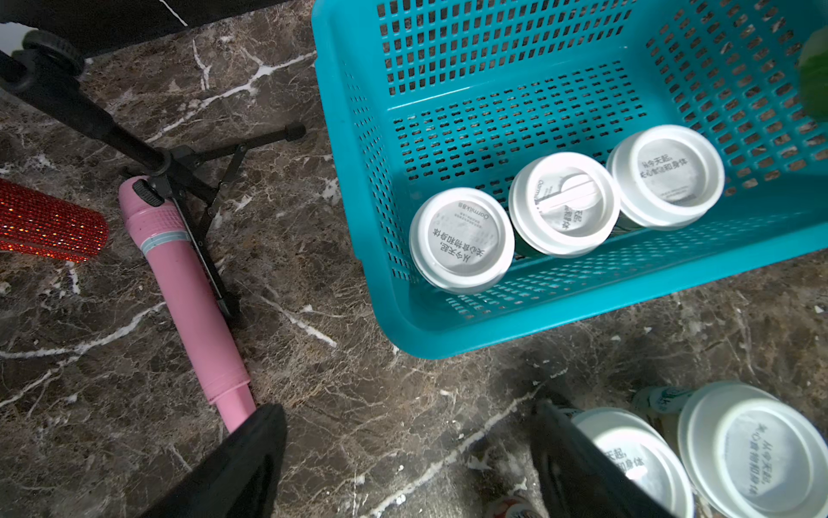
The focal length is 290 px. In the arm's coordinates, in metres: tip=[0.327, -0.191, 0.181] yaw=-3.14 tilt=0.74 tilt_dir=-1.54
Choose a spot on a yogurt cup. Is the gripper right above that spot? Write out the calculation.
Yogurt cup: at (461, 238)
Going straight down, the gripper lands at: (411, 367)
Offset right in the picture ~ 0.036 m
Offset up in the picture ~ 0.087 m
Picture right, in the arm's axes = (cos(yaw), sin(yaw)) = (cos(-3.14), sin(-3.14)) = (-1.000, -0.002)
Picture up, in the arm's axes = (-sin(yaw), cos(yaw)) = (0.002, -1.000)
Move = offset right * picture right + offset up * picture up = 0.036 * (-1.000, -0.002) + 0.087 * (0.002, -1.000) = (-0.036, -0.087) m
New position = tip + move = (0.327, -0.191) + (-0.036, -0.087) = (0.291, -0.278) m
Distance to move = sqrt((-0.036)**2 + (-0.087)**2) = 0.094 m
Lined up (within 0.02 m)? 0.094 >= 0.02, so no
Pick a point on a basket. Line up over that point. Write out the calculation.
Basket: at (461, 89)
Going straight down, the gripper lands at: (411, 367)
Offset right in the picture ~ 0.055 m
Offset up in the picture ~ 0.263 m
Picture right, in the arm's axes = (cos(yaw), sin(yaw)) = (cos(-3.14), sin(-3.14)) = (-1.000, -0.002)
Picture up, in the arm's axes = (-sin(yaw), cos(yaw)) = (0.002, -1.000)
Move = offset right * picture right + offset up * picture up = 0.055 * (-1.000, -0.002) + 0.263 * (0.002, -1.000) = (-0.054, -0.263) m
New position = tip + move = (0.327, -0.191) + (-0.054, -0.263) = (0.273, -0.454) m
Distance to move = sqrt((-0.054)**2 + (-0.263)**2) = 0.268 m
Already lined up (within 0.02 m)? 0.268 >= 0.02, so no
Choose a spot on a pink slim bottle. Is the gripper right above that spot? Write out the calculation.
Pink slim bottle: at (156, 229)
Going straight down, the gripper lands at: (411, 367)
Offset right in the picture ~ -0.217 m
Offset up in the picture ~ 0.107 m
Picture right, in the arm's axes = (cos(yaw), sin(yaw)) = (cos(-3.14), sin(-3.14)) = (-1.000, -0.002)
Picture up, in the arm's axes = (-sin(yaw), cos(yaw)) = (0.002, -1.000)
Move = offset right * picture right + offset up * picture up = -0.217 * (-1.000, -0.002) + 0.107 * (0.002, -1.000) = (0.217, -0.107) m
New position = tip + move = (0.327, -0.191) + (0.217, -0.107) = (0.544, -0.298) m
Distance to move = sqrt(0.217**2 + (-0.107)**2) = 0.242 m
Lined up (within 0.02 m)? 0.242 >= 0.02, so no
